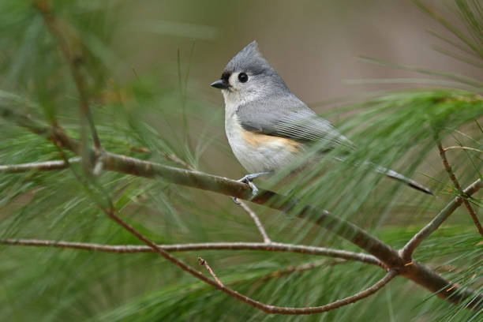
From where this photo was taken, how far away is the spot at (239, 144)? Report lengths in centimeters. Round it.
Its depth is about 49cm.
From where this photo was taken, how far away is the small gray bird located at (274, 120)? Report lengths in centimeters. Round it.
Its depth is about 49cm.
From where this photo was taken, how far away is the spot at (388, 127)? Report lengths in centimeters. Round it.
Its depth is about 31cm.
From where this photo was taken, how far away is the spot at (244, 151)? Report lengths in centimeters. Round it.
Its depth is about 48cm.
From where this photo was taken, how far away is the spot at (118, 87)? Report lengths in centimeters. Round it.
Its depth is about 31cm.
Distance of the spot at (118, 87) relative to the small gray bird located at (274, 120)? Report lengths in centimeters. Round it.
~20cm
